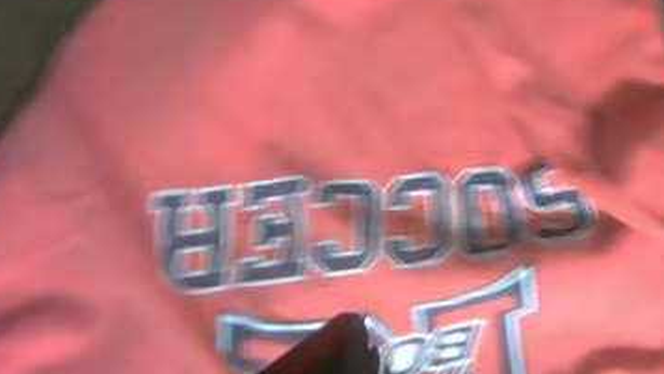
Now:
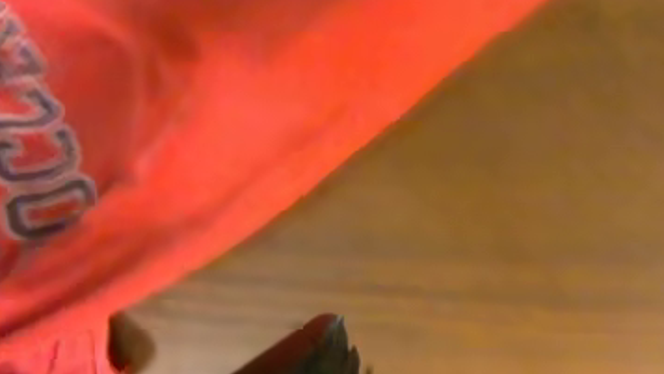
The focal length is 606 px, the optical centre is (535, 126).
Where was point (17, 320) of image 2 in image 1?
out of view
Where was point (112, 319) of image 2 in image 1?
out of view
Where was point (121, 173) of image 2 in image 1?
out of view
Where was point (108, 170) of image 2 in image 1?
out of view
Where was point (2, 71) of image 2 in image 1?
out of view
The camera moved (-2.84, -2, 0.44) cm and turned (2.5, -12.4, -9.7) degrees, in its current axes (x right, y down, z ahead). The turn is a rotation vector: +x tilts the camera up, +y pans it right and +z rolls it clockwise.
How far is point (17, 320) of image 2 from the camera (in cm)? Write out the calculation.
In image 1: out of view, so can't triangulate
Estimated depth ~ 34.8 cm
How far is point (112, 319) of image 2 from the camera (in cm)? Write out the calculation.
In image 1: out of view, so can't triangulate
Estimated depth ~ 34.9 cm
